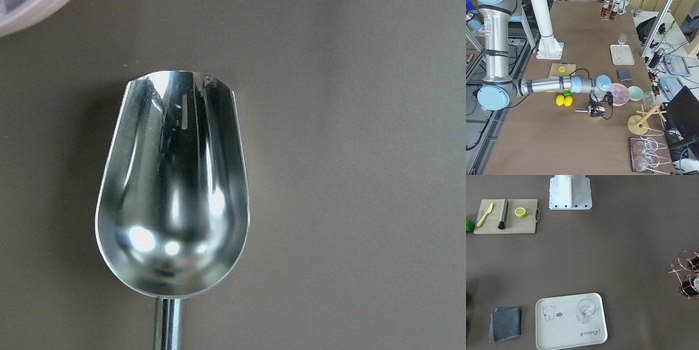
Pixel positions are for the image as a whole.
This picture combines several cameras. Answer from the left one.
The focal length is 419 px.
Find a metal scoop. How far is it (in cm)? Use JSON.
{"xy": [173, 196], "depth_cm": 28.3}
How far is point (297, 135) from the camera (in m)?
0.297
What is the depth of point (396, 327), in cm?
31.8
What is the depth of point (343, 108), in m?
0.293
